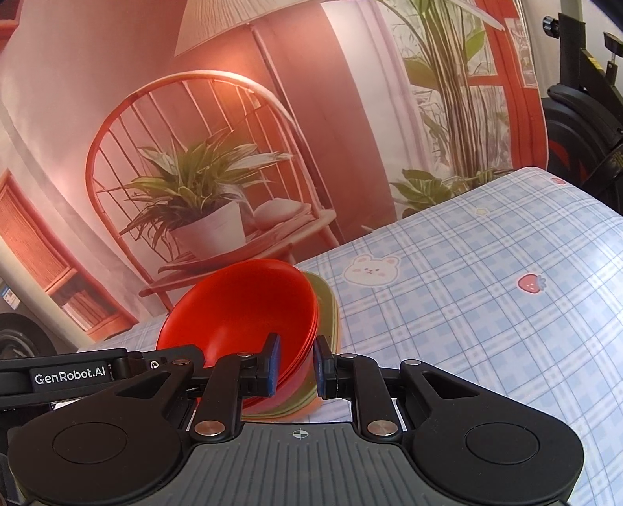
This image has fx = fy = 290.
Question: Check whether the distance from the camera to the red bowls near (x=239, y=313) is below 90 mm.
Answer: no

Question: I want to know how far pixel (x=385, y=58) is from the red bowls near (x=239, y=313).
Answer: 431 mm

Question: Please report the distance between the lens and pixel (x=454, y=311).
Answer: 240 mm

Question: How far off is pixel (x=292, y=200) from pixel (x=181, y=337)?
Answer: 365 mm

Question: In terms of distance to the camera, which is greater: pixel (x=180, y=378) or pixel (x=292, y=200)?
Answer: pixel (x=292, y=200)

Question: What distance separates pixel (x=537, y=200) from the camera?
Answer: 295 mm

Question: In this picture, how far from the camera is pixel (x=316, y=158)?
Answer: 477 mm

Question: Which object, pixel (x=181, y=337) or pixel (x=385, y=58), has more distance to the camera?
Answer: pixel (x=385, y=58)

